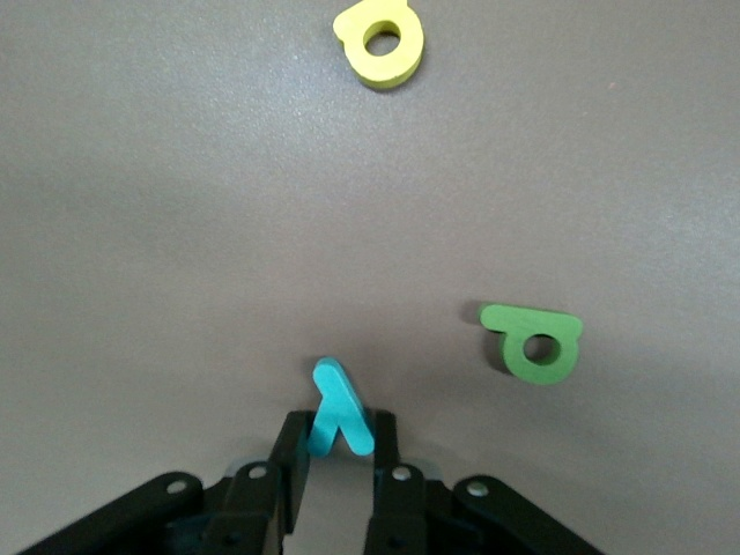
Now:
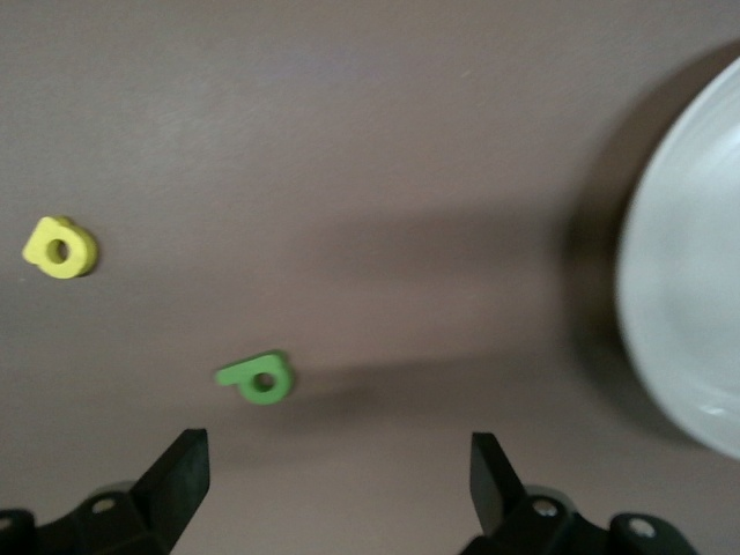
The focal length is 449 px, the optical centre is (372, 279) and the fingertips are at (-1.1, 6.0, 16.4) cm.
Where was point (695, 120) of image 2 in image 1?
out of view
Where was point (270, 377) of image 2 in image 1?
[550, 346]
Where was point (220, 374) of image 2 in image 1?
[492, 308]
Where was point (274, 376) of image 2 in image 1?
[559, 347]
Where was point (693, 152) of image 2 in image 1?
out of view
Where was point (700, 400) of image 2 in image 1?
out of view
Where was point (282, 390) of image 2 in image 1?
[561, 372]
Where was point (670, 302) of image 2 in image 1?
out of view
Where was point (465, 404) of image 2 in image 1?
out of view
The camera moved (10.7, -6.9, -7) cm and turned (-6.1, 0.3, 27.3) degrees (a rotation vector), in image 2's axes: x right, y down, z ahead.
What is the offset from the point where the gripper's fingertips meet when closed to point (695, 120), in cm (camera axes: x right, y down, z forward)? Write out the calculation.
Match in image 1: out of view, so can't triangulate
Estimated depth ≈ 17.2 cm
Right of the camera ≈ 12.5 cm
Down from the camera ≈ -6.2 cm
From the fingertips = (right, down, depth) - fingertips = (12.5, -6.2, 17.2) - (-1.1, 6.0, 16.4) = (13.6, -12.2, 0.8) cm
Between the fingers? no
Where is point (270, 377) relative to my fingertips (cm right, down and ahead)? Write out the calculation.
Match in image 1: (550, 346)
Lens distortion: small
Corrected for the turn = (550, 346) rotated by (6.1, -0.3, -27.3) degrees = (547, 211)
Disparity in x = 547 - 270 = 277 px
Pixels from centre = 547 - 372 = 175 px
Depth = (focal length × move right - pixels from centre × move ahead) / disparity = (449 × 10.7 - 175 × (-7)) / 277 = (4804.3 - (-1225)) / 277 = 6029.3 / 277 = 21.8 cm
Right of the camera = (x - centre x) × depth / focal length = (270 - 372) × 21.8 / 449 = -5.0 cm
Down from the camera = (y - centre y) × depth / focal length = (377 - 279) × 21.8 / 449 = 4.8 cm
From the fingertips = (right, down, depth) - fingertips = (-5.0, 4.8, 21.8) - (-1.1, 6.0, 16.4) = (-3.9, -1.2, 5.4) cm
Between the fingers? no
